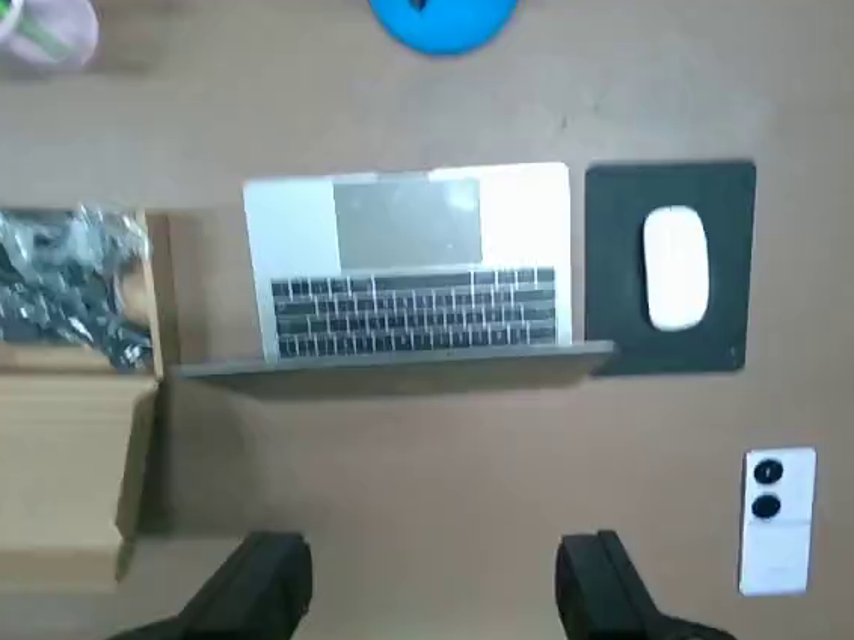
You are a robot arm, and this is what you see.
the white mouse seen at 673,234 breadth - 5.9 cm
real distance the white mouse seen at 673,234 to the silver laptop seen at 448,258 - 21.2 cm
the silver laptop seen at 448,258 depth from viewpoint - 56.1 cm
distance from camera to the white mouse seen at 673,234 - 54.3 cm
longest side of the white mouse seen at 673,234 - 11.6 cm
